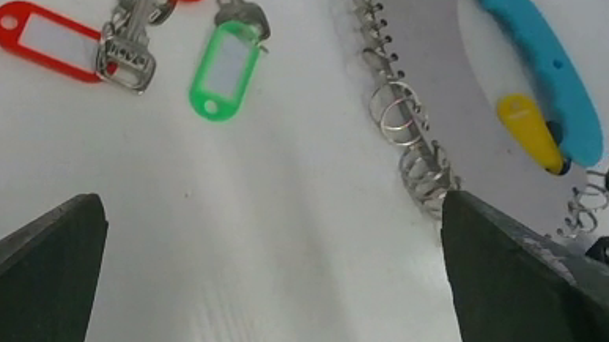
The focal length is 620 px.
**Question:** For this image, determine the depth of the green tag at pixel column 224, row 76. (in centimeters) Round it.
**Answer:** About 26 cm

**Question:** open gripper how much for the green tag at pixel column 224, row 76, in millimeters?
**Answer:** About 21 mm

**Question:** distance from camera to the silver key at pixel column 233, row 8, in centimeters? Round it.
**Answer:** About 28 cm

